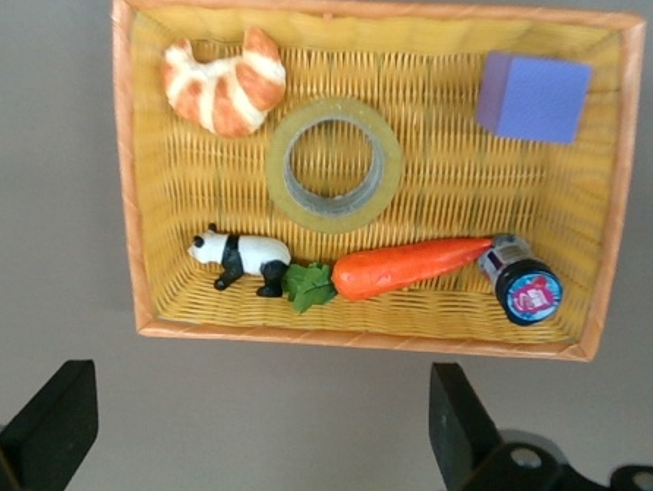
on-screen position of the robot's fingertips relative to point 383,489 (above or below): above
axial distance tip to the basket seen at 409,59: 332 millimetres
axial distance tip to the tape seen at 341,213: 305 millimetres
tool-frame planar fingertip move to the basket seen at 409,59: right: 104 millimetres, then up: 138 millimetres
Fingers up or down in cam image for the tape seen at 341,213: up
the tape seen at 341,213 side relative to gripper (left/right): right
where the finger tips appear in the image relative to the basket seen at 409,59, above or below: below
